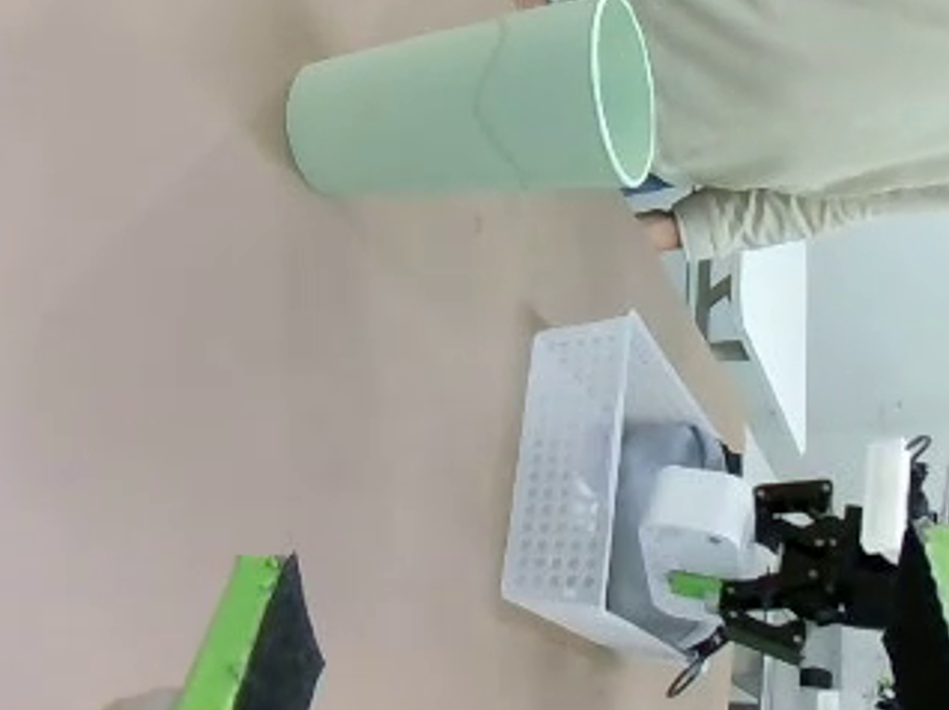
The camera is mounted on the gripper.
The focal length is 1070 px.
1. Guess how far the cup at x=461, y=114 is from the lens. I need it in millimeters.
About 457 millimeters from the camera.
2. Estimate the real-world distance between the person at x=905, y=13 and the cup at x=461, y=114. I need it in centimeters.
Roughly 52.6 centimeters.
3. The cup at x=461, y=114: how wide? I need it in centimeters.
The cup at x=461, y=114: about 7.2 centimeters.
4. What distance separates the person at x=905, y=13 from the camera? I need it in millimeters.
Close to 836 millimeters.
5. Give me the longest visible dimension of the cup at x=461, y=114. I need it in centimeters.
About 17.4 centimeters, I think.
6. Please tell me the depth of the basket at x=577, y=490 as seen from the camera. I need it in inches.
The basket at x=577, y=490 sits about 27.3 inches away.
